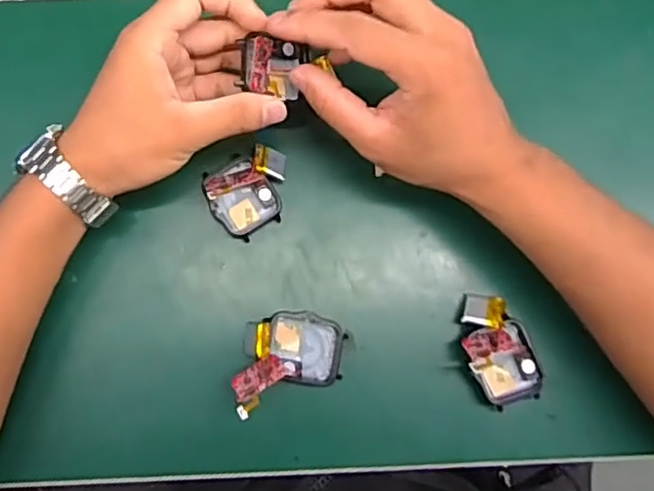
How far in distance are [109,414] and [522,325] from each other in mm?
246

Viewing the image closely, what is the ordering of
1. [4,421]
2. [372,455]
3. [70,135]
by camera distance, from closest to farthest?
[70,135] < [4,421] < [372,455]

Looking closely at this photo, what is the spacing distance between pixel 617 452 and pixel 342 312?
0.546ft

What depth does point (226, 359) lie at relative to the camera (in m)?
0.379

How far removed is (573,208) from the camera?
338mm

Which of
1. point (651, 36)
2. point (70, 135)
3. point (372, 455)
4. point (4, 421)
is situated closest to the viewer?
point (70, 135)

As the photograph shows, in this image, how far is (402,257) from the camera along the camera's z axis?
0.398m

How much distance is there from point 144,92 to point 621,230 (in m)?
0.252

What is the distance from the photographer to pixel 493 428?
0.400 metres

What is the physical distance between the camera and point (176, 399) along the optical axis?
1.228 ft

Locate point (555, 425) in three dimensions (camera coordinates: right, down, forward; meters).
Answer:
(0.126, 0.100, 0.401)

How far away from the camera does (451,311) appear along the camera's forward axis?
0.400m

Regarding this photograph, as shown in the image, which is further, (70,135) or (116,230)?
(116,230)

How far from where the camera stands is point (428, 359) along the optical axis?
39.8 centimetres

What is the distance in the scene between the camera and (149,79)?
0.987 feet

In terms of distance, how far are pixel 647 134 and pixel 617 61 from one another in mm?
50

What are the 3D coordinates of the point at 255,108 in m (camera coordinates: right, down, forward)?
(-0.039, -0.072, 0.319)

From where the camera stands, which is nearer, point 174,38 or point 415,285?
point 174,38

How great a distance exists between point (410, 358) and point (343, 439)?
61mm

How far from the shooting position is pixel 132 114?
0.303 meters

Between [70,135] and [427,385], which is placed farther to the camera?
[427,385]

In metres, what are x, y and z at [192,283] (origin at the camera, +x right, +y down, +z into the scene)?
(-0.084, 0.022, 0.381)

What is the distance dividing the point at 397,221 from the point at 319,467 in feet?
0.490
